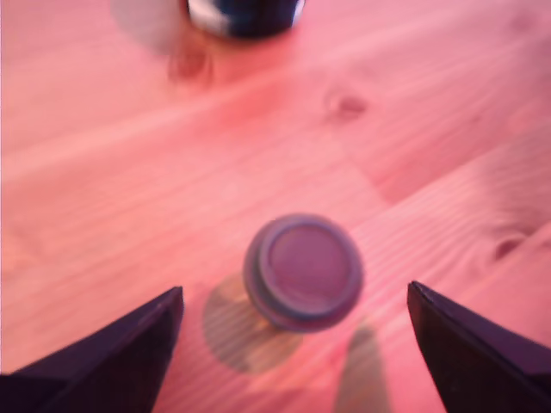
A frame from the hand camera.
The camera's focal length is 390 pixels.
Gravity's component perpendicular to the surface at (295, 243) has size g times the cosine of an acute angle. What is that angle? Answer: 2 degrees
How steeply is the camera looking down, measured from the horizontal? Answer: 61 degrees
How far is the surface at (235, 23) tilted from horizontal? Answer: 87 degrees
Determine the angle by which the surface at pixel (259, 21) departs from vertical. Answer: 5 degrees
